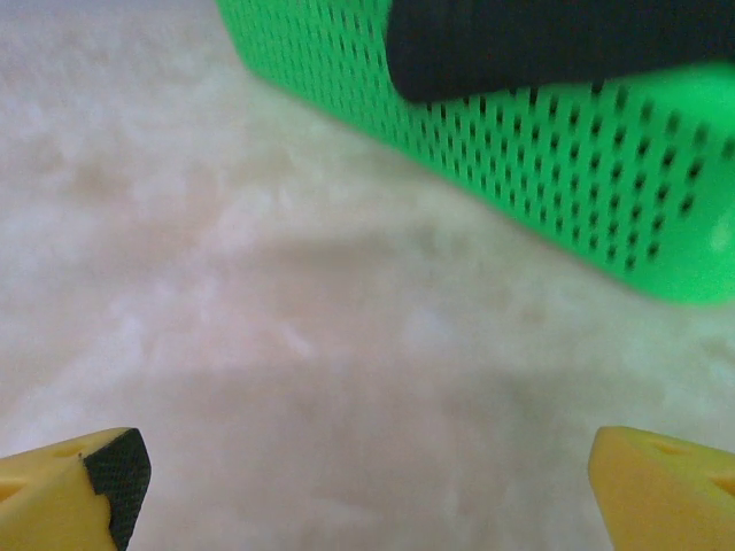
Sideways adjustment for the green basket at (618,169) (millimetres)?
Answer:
81 mm to the right
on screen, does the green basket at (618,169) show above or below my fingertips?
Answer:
above
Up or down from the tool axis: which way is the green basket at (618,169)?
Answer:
up
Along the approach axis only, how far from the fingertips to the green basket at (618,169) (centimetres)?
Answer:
about 7.7 cm
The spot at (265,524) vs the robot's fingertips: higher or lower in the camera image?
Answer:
lower
